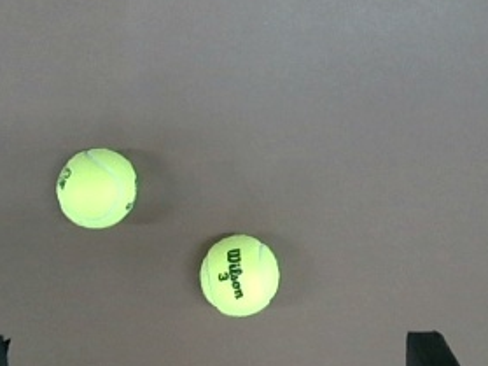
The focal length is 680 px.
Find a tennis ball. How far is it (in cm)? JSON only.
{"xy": [238, 267], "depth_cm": 56.5}
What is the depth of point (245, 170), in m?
0.614
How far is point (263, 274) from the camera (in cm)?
56.9
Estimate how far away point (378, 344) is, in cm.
63.0
